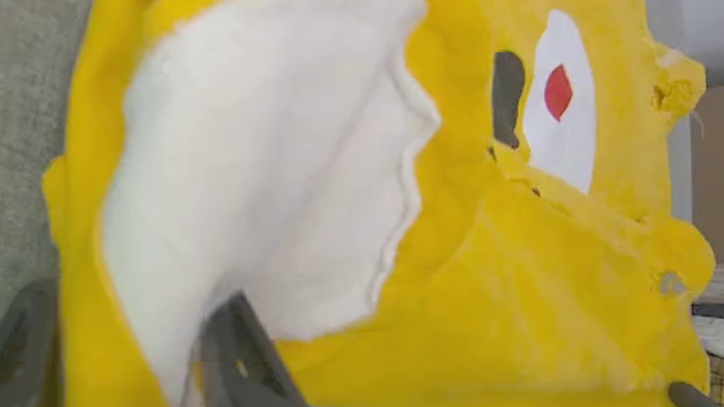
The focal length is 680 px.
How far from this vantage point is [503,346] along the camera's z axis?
21.6cm

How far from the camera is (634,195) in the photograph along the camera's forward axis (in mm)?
382

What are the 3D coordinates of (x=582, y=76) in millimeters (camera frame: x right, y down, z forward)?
(87, -52, 319)

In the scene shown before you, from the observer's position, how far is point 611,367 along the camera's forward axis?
1.025 ft

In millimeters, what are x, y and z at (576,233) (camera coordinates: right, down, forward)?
(78, 12, 288)

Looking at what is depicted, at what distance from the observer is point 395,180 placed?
115mm

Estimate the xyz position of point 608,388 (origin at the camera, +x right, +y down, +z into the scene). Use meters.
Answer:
(0.101, 0.079, 0.319)

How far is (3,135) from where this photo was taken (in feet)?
0.33

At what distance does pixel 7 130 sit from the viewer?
0.330 feet

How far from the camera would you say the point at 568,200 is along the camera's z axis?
0.945ft

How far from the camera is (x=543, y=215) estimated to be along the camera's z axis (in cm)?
26.6

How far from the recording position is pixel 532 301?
0.24m
